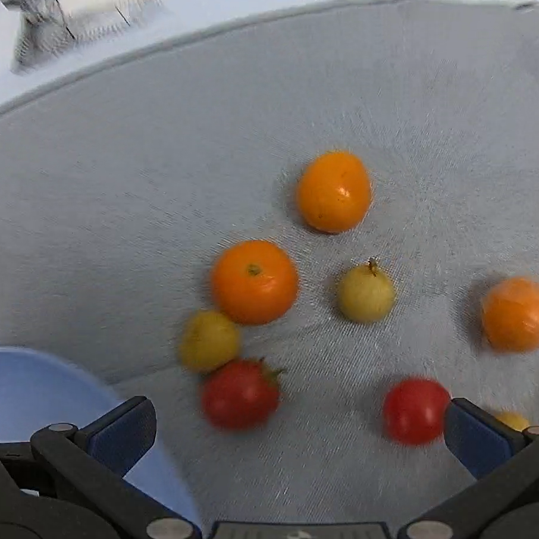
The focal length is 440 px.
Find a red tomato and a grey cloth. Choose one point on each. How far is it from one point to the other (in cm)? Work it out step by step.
Red tomato: at (416, 406), depth ~ 18.8 cm
Grey cloth: at (69, 225), depth ~ 22.8 cm
Offset in the image plane ~ 20.6 cm
Depth offset = 22.8 - 18.8 = 4.0 cm
Distance = sqrt(offset in the image plane**2 + depth offset**2) = sqrt(20.6**2 + 4.0**2) = 21.0 cm
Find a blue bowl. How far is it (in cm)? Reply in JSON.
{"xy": [9, 392], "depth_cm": 19.9}
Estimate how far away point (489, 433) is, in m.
0.104
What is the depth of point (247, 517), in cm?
19.0
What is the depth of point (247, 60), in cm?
26.1
